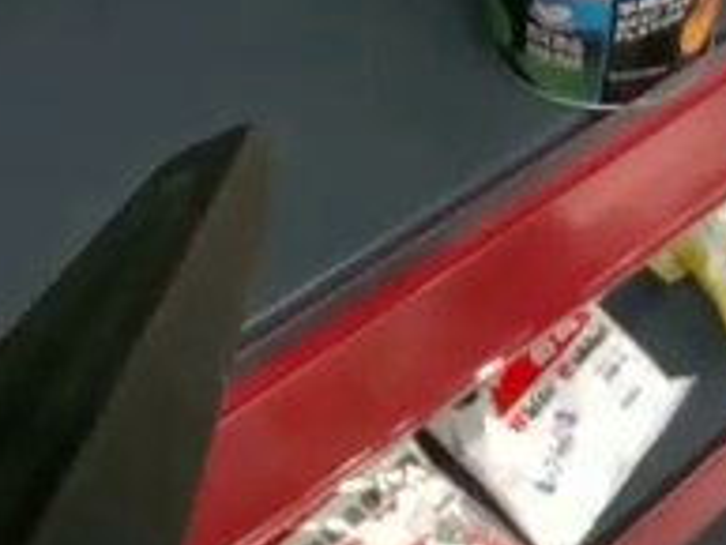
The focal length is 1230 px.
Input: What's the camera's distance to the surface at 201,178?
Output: roughly 11.7 cm
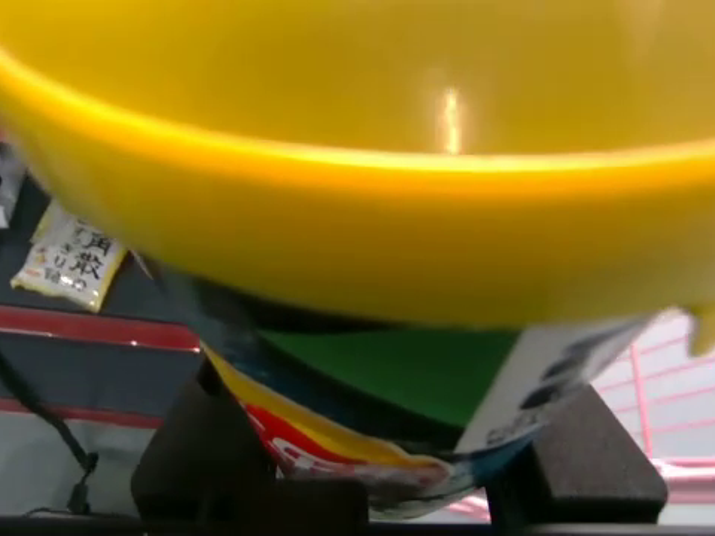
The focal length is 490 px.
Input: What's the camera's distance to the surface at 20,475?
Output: roughly 97.1 cm
